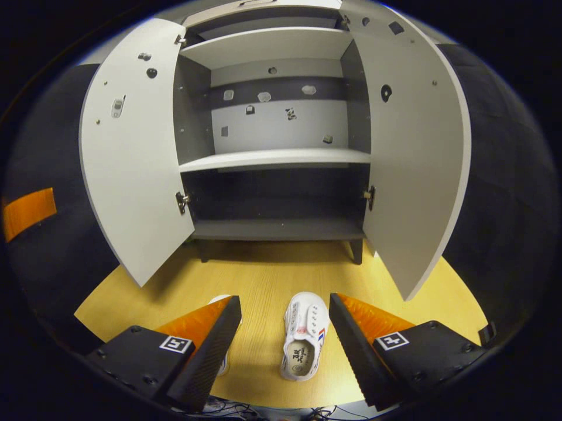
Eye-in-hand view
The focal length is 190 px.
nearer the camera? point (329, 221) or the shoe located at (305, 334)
The shoe located at (305, 334).
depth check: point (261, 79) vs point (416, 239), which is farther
Point (261, 79).
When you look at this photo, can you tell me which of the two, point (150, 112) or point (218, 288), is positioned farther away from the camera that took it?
Point (218, 288).
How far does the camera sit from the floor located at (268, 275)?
48.0 centimeters.
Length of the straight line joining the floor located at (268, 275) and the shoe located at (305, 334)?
25.4 centimeters.
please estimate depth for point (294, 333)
24.3 centimeters.
